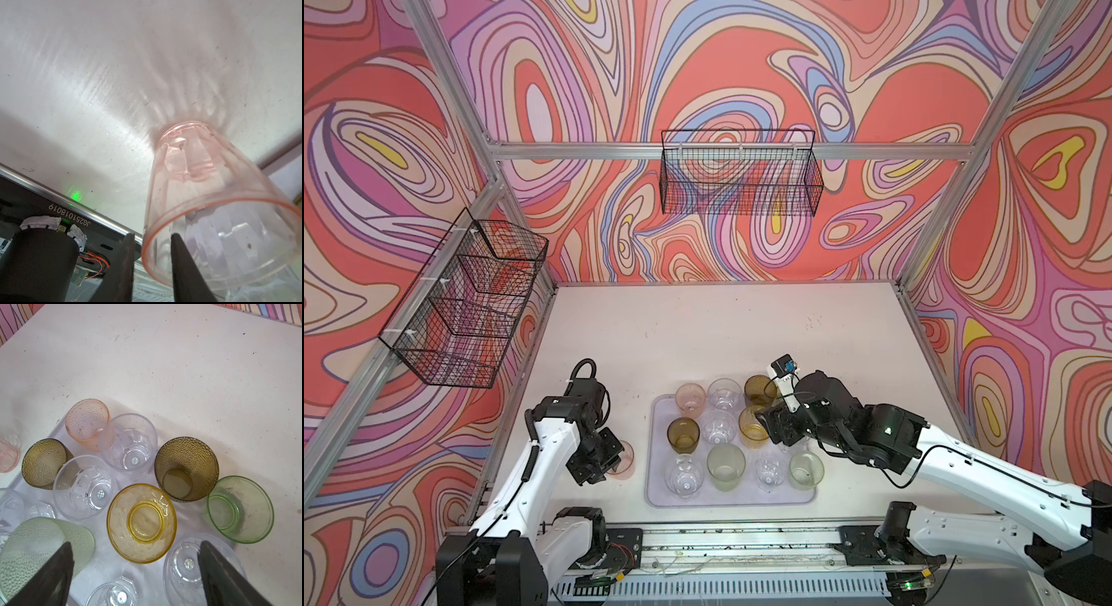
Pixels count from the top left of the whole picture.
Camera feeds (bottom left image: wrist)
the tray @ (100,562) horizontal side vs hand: left
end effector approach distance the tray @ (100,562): 10.9 centimeters
